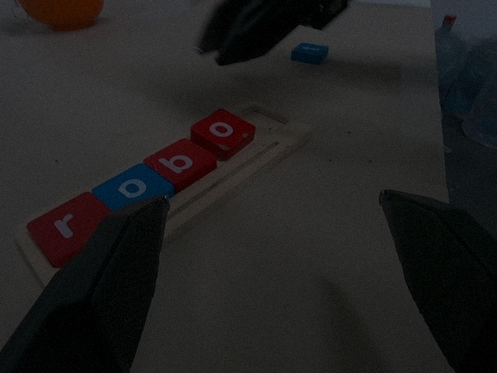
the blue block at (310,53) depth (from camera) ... 309 mm
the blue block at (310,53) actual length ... 37 mm
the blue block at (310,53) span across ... 22 mm
